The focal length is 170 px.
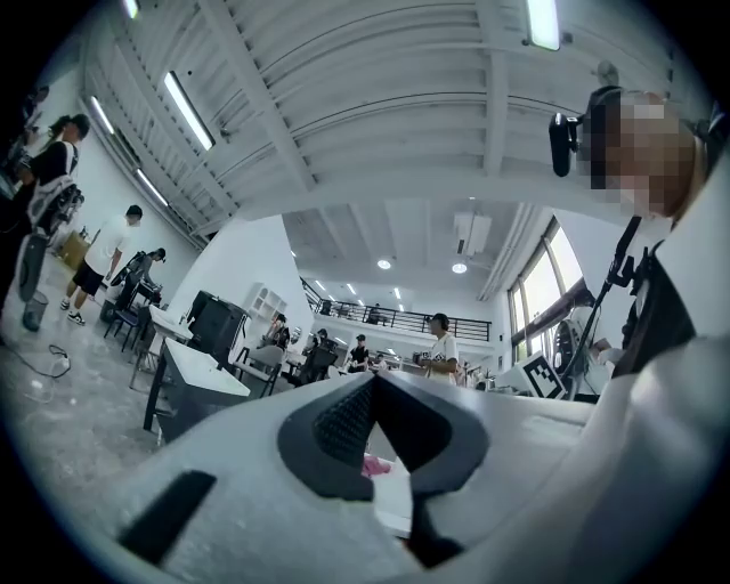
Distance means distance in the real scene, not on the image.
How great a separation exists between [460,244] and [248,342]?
5.836m

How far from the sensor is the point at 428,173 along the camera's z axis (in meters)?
1.395

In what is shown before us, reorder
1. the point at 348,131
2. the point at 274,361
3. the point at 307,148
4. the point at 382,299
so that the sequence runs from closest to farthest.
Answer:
the point at 348,131 < the point at 307,148 < the point at 274,361 < the point at 382,299

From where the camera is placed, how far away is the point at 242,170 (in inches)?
72.94

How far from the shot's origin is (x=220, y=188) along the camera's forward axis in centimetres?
213.0

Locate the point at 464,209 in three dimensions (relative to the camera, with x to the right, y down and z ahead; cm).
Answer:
(267.8, -216.1, 430.7)

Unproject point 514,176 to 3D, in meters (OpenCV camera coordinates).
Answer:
(1.238, -0.936, 1.062)

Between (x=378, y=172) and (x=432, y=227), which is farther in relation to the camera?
(x=432, y=227)

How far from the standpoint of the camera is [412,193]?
1468 millimetres

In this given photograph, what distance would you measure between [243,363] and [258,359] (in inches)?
7.70

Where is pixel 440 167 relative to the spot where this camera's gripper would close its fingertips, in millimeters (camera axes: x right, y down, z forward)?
(656, -1171, 1262)

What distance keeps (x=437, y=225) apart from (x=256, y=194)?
15.992 feet

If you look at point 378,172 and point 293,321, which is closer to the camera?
point 378,172

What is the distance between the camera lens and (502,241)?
14.902 ft

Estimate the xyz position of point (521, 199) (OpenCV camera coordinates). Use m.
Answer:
(1.333, -0.761, 1.127)

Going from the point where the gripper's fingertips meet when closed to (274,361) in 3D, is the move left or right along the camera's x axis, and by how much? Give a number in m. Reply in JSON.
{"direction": "left", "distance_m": 1.172}

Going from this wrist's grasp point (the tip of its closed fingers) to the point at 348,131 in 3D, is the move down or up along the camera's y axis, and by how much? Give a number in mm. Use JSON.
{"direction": "up", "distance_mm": 1511}

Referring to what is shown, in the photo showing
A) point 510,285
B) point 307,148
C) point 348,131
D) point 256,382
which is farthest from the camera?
point 510,285

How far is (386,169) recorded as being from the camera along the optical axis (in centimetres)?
156.9

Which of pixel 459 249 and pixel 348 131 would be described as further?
pixel 459 249

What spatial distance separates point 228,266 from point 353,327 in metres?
4.818

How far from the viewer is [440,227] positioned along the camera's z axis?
512.1cm

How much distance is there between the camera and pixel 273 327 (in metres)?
3.340

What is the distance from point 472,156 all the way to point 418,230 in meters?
4.485

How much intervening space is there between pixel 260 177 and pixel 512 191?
9.717ft

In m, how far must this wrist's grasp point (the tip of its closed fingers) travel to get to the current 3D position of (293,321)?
5.204

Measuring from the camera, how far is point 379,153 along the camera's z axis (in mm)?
1440
